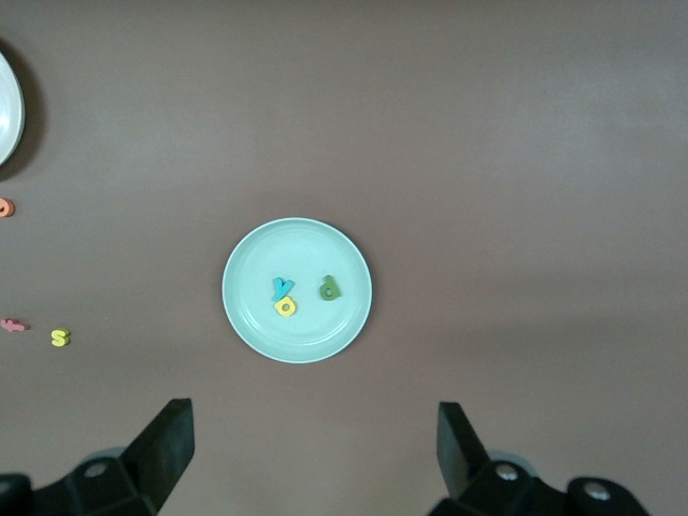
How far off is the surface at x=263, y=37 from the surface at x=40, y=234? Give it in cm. 40.7 centimetres
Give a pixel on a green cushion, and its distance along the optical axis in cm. green cushion not visible
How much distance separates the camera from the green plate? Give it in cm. 58.0 centimetres
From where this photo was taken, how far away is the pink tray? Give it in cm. pink tray not visible
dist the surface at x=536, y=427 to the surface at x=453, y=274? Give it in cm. 26.2 centimetres
